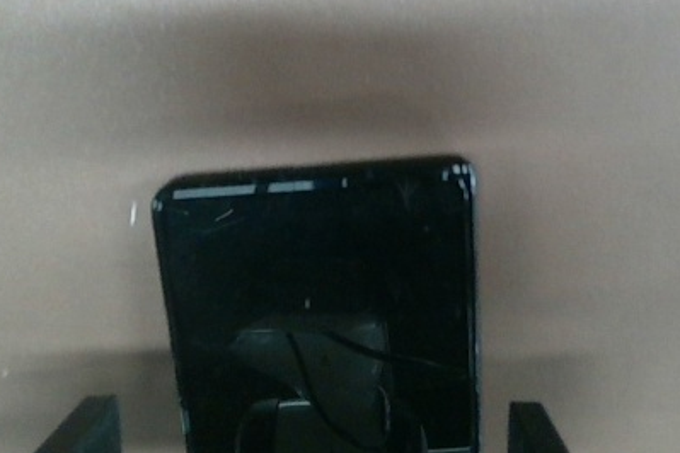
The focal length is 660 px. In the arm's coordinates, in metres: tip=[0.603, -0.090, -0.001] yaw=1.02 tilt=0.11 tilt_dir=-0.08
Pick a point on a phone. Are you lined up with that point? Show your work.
Phone: pixel (319, 285)
Where the gripper would land: (320, 416)
Offset right in the picture ≈ 0.000 m
Offset up in the picture ≈ 0.038 m
Picture right, in the arm's axes = (cos(yaw), sin(yaw)) = (cos(1.02), sin(1.02)) = (0.523, 0.852)
Picture up, in the arm's axes = (-sin(yaw), cos(yaw)) = (-0.852, 0.523)
Move = offset right × picture right + offset up × picture up = 0.000 × (0.523, 0.852) + 0.038 × (-0.852, 0.523) = (-0.032, 0.020) m
Target = tip + move = (0.603, -0.090) + (-0.032, 0.020) = (0.571, -0.070) m
Distance to move = √((-0.032)² + 0.020²) = 0.038 m
Lined up (within 0.02 m)? 0.038 ≥ 0.02, so no
